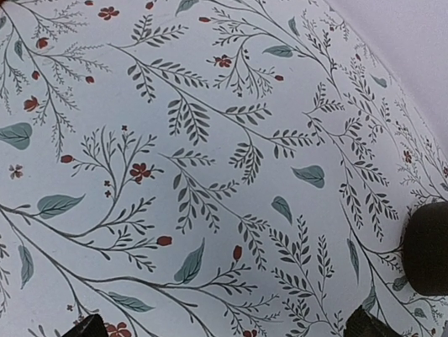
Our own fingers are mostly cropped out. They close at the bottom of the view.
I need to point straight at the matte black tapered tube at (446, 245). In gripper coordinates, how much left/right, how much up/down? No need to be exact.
right: 19 cm; down: 4 cm
